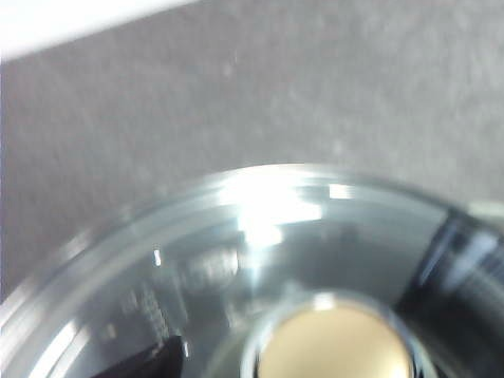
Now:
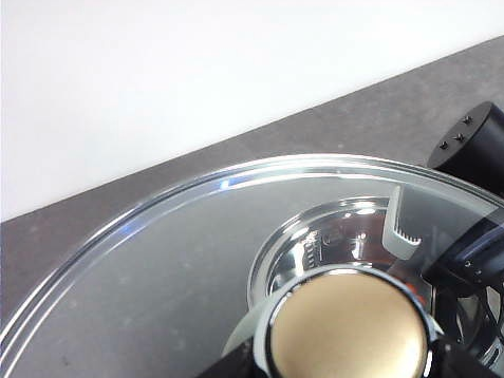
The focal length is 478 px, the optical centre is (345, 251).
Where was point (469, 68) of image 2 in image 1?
out of view
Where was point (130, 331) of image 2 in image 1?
out of view
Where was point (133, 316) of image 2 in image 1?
out of view
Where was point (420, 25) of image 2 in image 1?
out of view
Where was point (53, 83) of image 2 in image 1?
out of view
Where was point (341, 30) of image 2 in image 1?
out of view
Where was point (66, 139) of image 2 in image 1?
out of view
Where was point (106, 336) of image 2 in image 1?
out of view
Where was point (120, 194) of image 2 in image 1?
out of view
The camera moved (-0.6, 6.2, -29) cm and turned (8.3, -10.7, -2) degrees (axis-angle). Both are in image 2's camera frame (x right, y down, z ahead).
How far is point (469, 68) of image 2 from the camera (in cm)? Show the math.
In image 1: out of view, so can't triangulate
Depth by eye: about 100.8 cm
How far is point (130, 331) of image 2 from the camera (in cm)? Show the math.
In image 1: out of view, so can't triangulate
Depth by eye: about 19.1 cm
